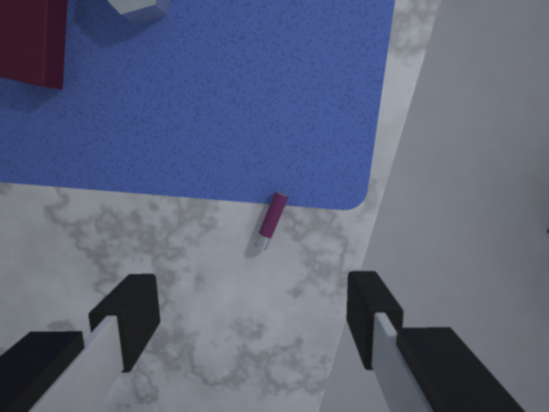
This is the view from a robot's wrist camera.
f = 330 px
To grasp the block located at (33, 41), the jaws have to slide left.
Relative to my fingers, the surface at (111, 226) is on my left.
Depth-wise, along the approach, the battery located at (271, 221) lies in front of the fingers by 11.5 cm.
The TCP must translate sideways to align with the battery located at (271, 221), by 0.6 cm to the right.
